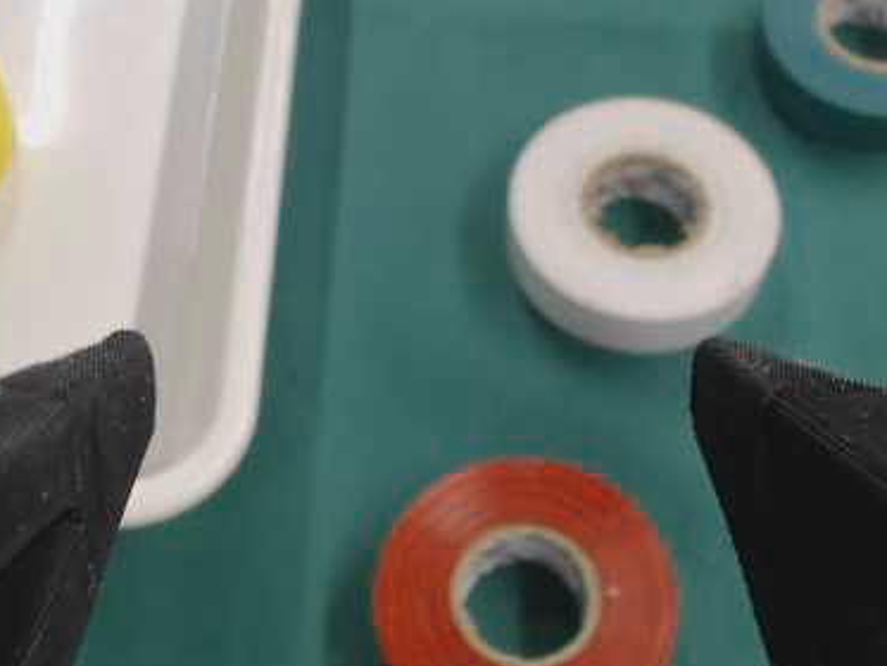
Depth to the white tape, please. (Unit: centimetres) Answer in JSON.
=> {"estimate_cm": 41}
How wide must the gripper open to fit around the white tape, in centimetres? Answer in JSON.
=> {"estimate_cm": 8}
